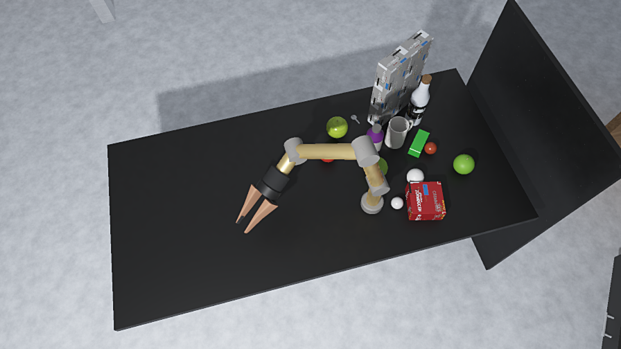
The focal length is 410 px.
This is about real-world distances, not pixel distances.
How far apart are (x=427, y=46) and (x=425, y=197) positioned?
482 millimetres

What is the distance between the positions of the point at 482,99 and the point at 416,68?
0.48 meters

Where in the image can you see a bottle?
(418,101)

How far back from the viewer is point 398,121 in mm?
1433

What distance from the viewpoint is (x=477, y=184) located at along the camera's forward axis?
1.40 m

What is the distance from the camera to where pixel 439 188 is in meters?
1.34

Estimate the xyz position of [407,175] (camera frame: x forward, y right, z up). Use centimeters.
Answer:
(138.0, 32.7, -0.3)

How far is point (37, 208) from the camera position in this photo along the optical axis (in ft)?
7.24

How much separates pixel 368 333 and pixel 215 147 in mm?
1105

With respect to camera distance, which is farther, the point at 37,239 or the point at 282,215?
the point at 37,239

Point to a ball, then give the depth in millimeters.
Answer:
(430, 147), 1426 millimeters

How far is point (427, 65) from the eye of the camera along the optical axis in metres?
2.62

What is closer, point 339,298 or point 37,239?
point 339,298

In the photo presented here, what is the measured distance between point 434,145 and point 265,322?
1.13 m

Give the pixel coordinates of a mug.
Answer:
(396,137)

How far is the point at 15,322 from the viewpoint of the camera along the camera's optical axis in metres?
1.94

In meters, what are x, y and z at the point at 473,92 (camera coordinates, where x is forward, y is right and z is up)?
(1.743, 0.692, 0.348)

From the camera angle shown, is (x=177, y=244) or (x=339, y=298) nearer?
(x=177, y=244)

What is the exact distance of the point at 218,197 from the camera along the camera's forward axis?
54.98 inches

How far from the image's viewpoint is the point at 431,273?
201.0 cm
